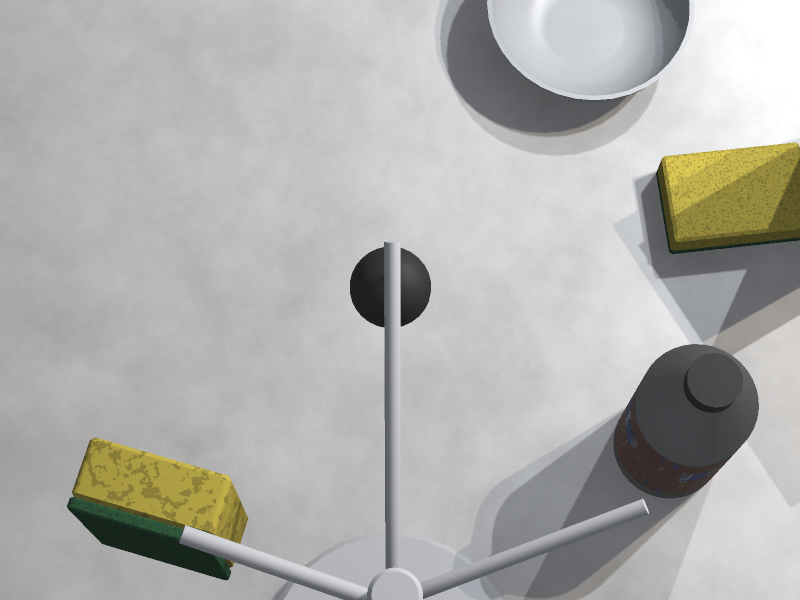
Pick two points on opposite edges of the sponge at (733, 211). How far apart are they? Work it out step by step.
Real span ≈ 6.2 cm
Endpoints: (726, 150), (737, 246)
Span in the image = sqrt((737 - 726)^2 + (246 - 150)^2) = 97 px
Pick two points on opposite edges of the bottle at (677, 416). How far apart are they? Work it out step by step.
Real span ≈ 6.4 cm
Endpoints: (639, 384), (728, 458)
Span in the image = sqrt((728 - 639)^2 + (458 - 384)^2) = 116 px
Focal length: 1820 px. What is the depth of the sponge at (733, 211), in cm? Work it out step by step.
Distance = focal length * real span / span in the image = 1820 * 6.2 / 97 = 116.3 cm
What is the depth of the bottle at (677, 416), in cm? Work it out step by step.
Distance = focal length * real span / span in the image = 1820 * 6.4 / 116 = 100.4 cm
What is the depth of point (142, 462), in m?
0.856
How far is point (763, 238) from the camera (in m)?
1.159
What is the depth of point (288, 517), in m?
1.119
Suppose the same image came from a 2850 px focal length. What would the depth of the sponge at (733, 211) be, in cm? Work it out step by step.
Distance = focal length * real span / span in the image = 2850 * 6.2 / 97 = 182.2 cm
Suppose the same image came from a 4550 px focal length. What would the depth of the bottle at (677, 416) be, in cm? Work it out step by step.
Distance = focal length * real span / span in the image = 4550 * 6.4 / 116 = 251.0 cm
